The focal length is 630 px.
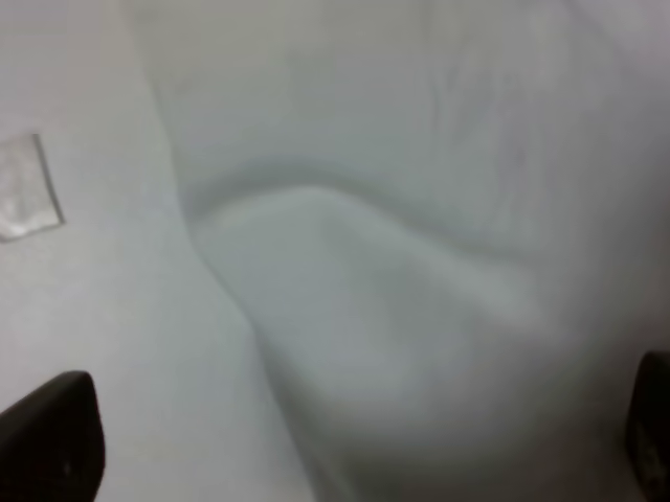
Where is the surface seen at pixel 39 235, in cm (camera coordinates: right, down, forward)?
(-8.6, -0.3, 18.7)

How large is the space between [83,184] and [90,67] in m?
0.034

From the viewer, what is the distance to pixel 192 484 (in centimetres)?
18.6

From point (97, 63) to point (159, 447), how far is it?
0.113m

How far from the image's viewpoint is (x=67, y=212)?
7.37 inches

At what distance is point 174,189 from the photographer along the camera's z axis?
186 millimetres

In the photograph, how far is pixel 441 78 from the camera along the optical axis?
0.185 meters

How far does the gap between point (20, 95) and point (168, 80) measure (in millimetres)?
43

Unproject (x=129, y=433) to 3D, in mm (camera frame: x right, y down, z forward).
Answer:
(-60, 54, 187)

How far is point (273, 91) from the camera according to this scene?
0.185m

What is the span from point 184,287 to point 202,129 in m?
0.046

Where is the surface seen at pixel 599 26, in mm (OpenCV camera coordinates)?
(76, -63, 184)

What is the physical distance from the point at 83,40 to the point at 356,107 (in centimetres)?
8.1

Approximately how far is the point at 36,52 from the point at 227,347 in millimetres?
102

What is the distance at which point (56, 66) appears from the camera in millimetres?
186

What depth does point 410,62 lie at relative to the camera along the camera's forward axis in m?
0.185

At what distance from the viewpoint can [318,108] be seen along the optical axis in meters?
0.185

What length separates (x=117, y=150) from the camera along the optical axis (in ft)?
0.612
